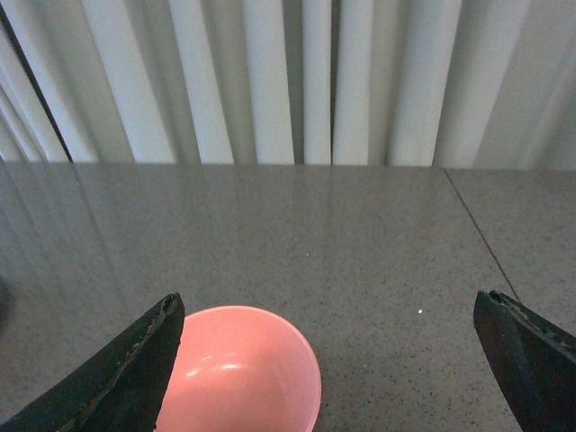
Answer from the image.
[request] Work out how far the gripper fingertips are from the bowl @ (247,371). I need it in centimeters.
[reply] 23.3
